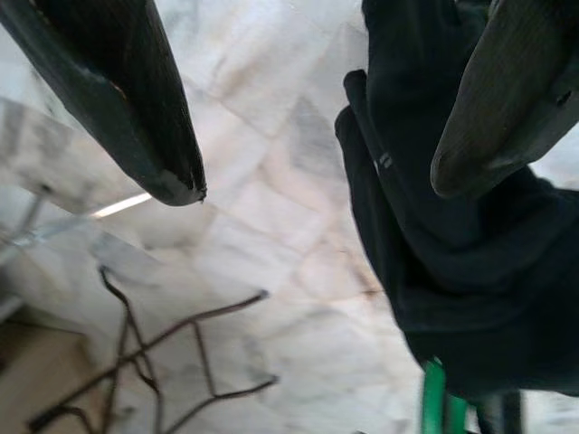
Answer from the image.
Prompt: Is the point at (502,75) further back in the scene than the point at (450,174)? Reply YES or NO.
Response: NO

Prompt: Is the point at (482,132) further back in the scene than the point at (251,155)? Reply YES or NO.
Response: NO

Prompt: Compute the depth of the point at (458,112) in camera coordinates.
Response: 8.1 centimetres

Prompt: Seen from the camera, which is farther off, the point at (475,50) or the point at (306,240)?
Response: the point at (306,240)

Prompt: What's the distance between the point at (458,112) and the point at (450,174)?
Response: 1.5 centimetres

